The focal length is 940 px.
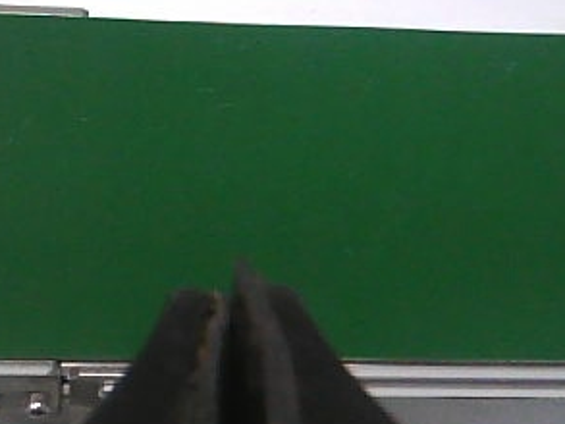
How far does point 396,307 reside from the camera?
0.305m

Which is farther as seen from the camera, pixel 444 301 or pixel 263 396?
pixel 444 301

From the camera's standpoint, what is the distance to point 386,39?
0.379 metres

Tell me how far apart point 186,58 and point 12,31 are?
0.068 m

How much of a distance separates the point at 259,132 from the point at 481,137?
0.271 feet

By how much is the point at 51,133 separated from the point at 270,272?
93mm

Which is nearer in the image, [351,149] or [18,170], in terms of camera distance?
[18,170]

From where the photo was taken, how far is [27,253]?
11.73 inches

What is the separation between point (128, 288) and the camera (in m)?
0.295

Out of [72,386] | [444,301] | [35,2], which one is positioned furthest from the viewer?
[35,2]

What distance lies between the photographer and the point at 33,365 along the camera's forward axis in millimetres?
275

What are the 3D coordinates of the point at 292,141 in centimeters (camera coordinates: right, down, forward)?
(0.3, -2.5, 34.0)

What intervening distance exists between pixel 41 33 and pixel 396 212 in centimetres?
15.1

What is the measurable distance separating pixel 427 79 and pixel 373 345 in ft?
0.397

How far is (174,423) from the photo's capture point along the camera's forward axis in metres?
0.081

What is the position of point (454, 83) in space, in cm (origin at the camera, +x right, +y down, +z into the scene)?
(6.7, -5.0, 36.9)

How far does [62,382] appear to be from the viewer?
0.912ft

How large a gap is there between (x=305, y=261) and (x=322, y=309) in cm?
1.8

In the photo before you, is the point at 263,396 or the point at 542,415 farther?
the point at 542,415

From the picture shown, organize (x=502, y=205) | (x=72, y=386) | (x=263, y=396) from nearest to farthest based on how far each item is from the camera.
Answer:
1. (x=263, y=396)
2. (x=72, y=386)
3. (x=502, y=205)

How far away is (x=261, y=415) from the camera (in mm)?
91

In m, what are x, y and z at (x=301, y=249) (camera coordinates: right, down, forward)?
(0.006, 0.012, 0.313)

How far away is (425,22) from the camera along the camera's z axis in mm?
495
